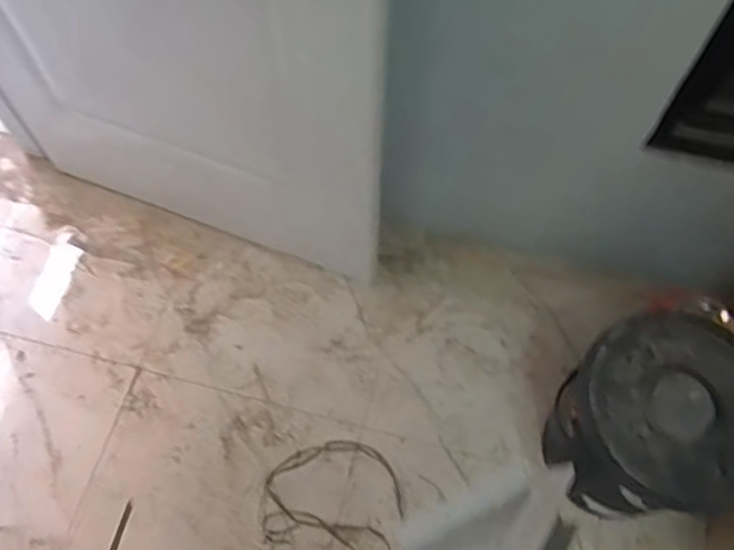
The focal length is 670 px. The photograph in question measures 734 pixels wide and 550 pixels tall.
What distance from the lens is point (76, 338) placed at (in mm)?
1427

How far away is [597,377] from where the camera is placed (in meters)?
1.033

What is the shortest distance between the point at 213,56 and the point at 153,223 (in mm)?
403

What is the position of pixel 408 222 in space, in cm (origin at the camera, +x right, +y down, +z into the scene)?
(9.8, -12.4, 158.9)

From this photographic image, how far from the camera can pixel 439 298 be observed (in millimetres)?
1475

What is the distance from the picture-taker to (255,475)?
4.286 ft

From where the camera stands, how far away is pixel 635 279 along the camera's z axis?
147.5 centimetres

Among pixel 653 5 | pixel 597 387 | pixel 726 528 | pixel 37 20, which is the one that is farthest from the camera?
pixel 653 5

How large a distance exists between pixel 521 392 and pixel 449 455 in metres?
0.200

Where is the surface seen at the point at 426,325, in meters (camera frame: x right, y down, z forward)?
(0.128, 0.108, 1.441)

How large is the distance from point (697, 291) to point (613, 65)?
1.730ft

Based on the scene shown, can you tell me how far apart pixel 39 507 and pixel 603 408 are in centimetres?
104.8

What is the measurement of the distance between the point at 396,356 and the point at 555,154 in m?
0.601

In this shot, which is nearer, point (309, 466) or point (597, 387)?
point (597, 387)

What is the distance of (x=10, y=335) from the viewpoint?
1.420 meters

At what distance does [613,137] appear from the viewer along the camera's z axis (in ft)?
4.913

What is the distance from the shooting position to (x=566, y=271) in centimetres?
152.6

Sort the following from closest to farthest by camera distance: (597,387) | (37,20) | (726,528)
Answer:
(597,387)
(726,528)
(37,20)

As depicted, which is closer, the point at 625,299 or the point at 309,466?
the point at 309,466

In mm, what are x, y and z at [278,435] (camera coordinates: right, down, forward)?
(-175, 319, 1337)

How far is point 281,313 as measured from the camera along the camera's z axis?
4.780ft

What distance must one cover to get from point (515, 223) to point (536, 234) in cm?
5.5
